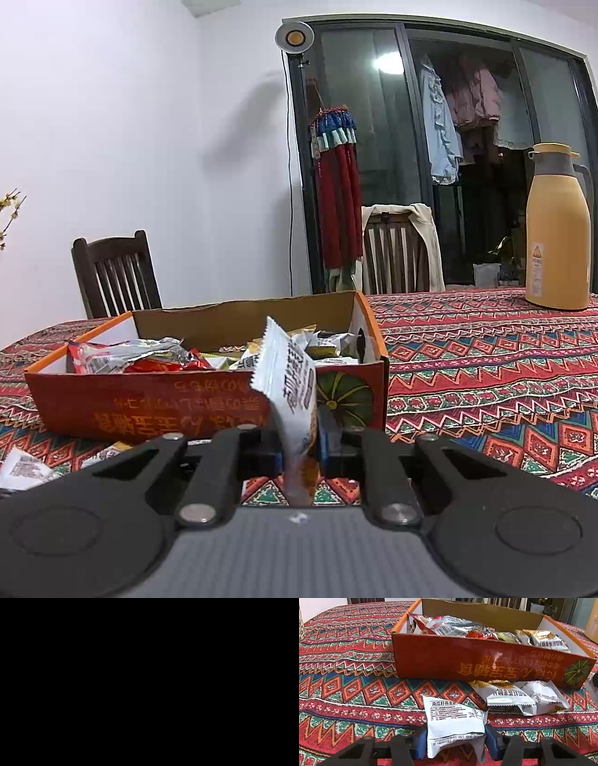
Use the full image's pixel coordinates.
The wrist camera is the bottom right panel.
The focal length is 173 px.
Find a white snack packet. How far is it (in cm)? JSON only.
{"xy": [454, 718], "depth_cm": 14.1}
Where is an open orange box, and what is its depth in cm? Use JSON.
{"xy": [484, 662], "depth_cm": 22.2}
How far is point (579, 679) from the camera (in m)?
0.248
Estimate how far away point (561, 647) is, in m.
0.249
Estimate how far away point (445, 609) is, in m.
0.384
